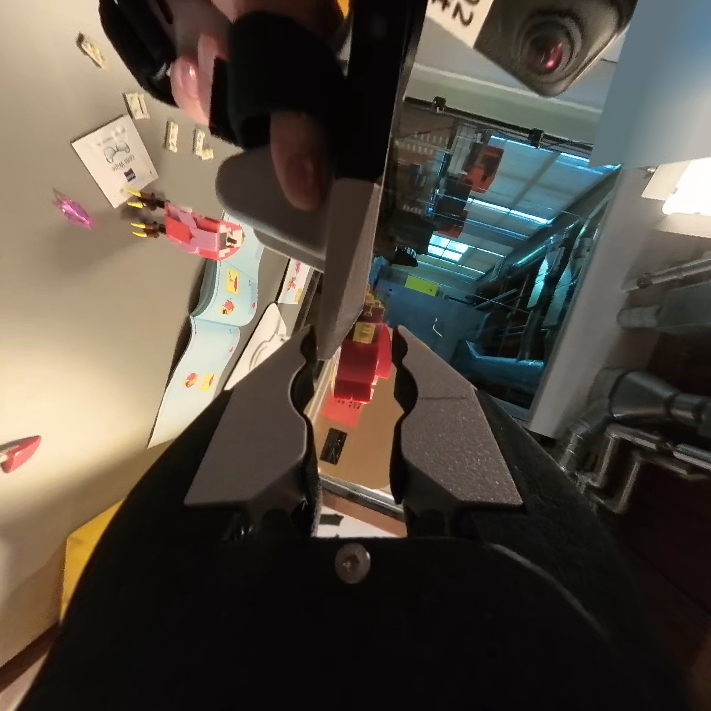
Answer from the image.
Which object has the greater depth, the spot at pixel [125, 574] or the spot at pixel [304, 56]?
the spot at pixel [304, 56]
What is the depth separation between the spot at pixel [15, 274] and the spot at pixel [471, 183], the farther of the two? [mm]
~3675 mm
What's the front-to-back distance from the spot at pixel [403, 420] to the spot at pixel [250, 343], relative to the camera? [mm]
~505 mm
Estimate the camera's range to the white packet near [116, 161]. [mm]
~245 mm
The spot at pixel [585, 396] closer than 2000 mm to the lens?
no
